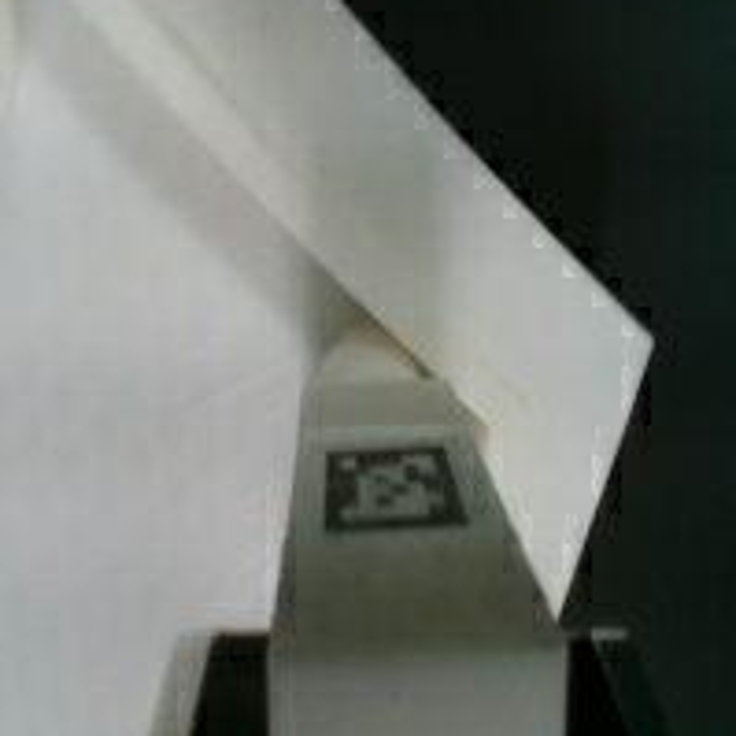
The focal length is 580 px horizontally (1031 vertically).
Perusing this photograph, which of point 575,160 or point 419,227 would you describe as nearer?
point 419,227

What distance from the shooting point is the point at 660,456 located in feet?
0.531

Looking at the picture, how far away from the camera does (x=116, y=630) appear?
157mm

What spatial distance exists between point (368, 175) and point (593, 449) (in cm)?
6.0

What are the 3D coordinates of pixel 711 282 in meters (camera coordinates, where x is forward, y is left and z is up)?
(0.157, -0.091, 0.013)

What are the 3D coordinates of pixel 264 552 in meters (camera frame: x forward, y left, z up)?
(0.156, 0.028, -0.028)

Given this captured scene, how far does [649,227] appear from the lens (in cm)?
15.4

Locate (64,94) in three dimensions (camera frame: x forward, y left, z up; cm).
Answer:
(13.8, 7.2, 3.7)

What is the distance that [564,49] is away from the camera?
0.147 meters

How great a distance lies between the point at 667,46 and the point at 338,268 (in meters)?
0.092

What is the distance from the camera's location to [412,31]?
14.4 centimetres

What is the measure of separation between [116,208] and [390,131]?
0.070 meters

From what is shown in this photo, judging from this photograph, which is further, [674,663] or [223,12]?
[674,663]

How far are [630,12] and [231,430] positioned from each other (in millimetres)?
117

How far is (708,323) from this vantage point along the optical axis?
0.519 feet

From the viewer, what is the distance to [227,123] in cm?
11.7

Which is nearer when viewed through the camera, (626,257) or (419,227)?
(419,227)

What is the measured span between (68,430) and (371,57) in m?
0.095

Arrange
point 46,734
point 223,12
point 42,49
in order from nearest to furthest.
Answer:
point 223,12 → point 42,49 → point 46,734

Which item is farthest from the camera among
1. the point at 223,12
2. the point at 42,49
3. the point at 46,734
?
the point at 46,734

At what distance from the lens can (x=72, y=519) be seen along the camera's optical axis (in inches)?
5.99

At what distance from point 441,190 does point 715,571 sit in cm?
10.9

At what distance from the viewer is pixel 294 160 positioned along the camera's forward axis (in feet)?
0.390
